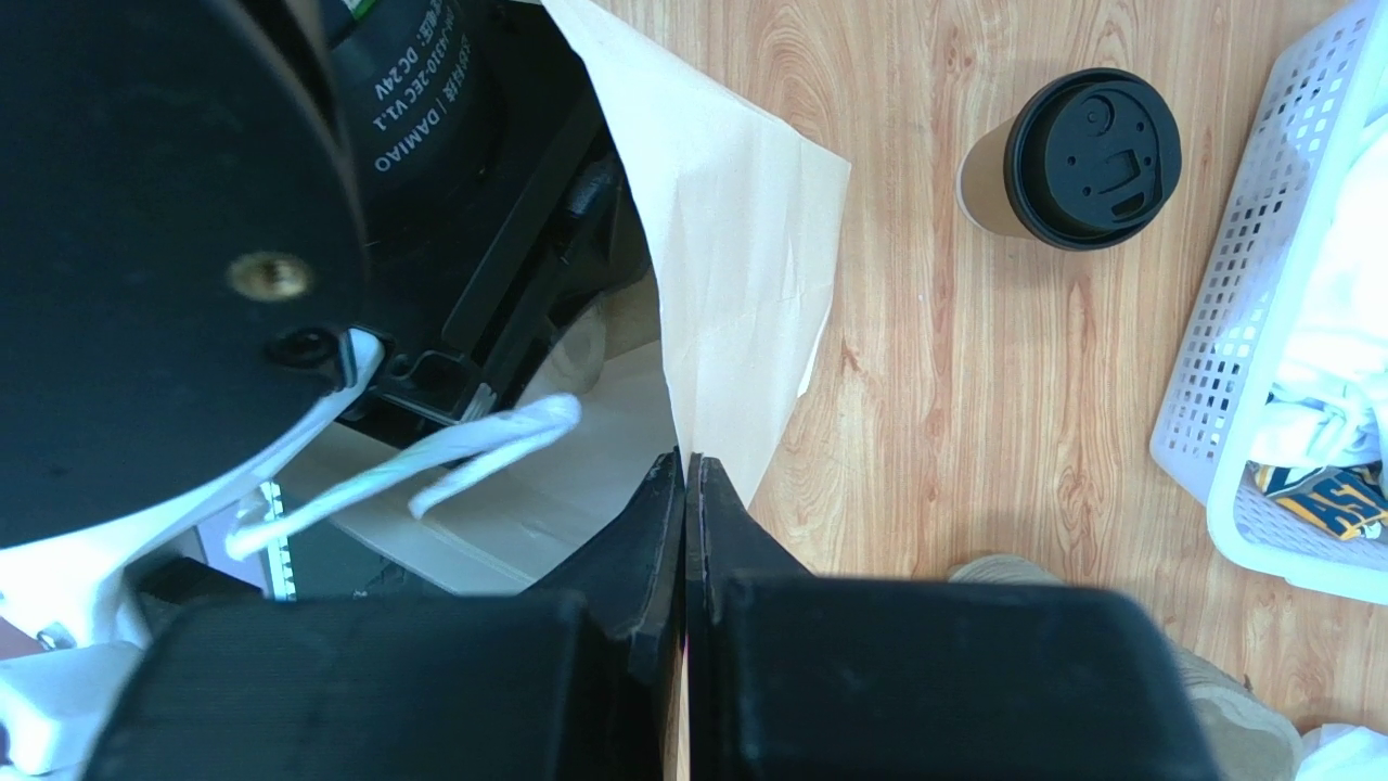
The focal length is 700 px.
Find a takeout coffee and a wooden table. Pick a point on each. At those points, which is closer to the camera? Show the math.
Takeout coffee: pixel (1076, 155), depth ~ 33.9 cm
Wooden table: pixel (946, 407), depth ~ 46.2 cm
Depths: 33.9 < 46.2
Closer: takeout coffee
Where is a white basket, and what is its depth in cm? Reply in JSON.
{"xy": [1281, 323], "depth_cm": 36.1}
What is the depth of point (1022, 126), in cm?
34.4
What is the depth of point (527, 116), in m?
0.14
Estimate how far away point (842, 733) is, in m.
0.03
